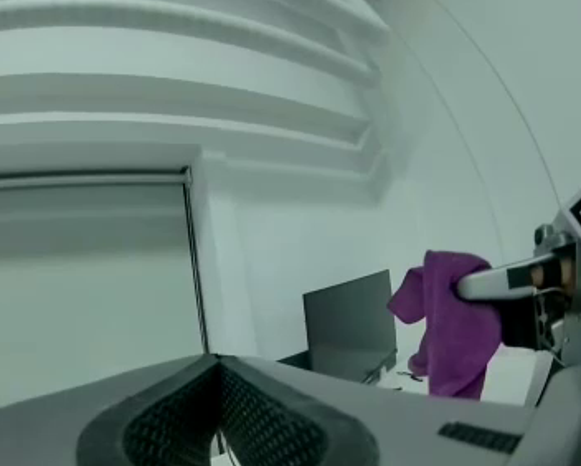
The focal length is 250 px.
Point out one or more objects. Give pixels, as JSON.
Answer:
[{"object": "cloth", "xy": [444, 319]}]

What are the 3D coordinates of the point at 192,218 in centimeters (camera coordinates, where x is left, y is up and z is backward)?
(39.8, 5.9, -96.1)

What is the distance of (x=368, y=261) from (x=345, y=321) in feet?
1.865

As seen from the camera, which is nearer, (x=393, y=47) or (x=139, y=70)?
(x=139, y=70)

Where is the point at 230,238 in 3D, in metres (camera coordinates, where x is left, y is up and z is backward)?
(0.200, -0.020, -0.820)

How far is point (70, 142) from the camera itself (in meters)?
0.572

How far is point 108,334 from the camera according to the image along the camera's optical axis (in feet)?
2.181

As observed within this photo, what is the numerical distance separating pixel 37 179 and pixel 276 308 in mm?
1023

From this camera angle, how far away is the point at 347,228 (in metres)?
1.221

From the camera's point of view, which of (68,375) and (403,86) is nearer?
(68,375)

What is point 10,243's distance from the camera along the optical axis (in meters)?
0.515

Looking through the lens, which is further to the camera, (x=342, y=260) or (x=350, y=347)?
(x=342, y=260)

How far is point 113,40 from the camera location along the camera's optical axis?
0.635 metres

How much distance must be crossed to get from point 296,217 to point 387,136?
0.798 meters

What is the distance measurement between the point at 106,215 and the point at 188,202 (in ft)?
1.126

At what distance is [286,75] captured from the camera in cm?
111.4

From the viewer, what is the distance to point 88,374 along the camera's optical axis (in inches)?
23.10

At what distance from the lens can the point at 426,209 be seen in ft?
4.169
